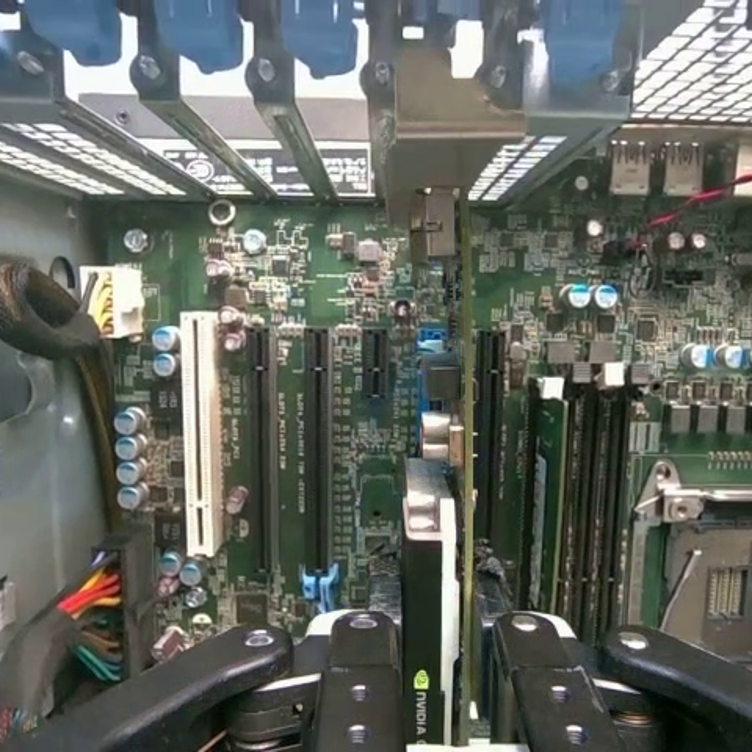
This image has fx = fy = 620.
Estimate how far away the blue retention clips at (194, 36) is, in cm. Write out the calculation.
Real size ≈ 1.2 cm
Edge pixels: (162, 36), (242, 36)
Size in pixels = 242 - 162 = 80 px
Distance from the camera = focal length × real size / size in pixels = 620 × 1.2 / 80 = 9.3 cm
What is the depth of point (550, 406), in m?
0.206
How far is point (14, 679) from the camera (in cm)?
16.6
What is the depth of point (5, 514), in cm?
17.3
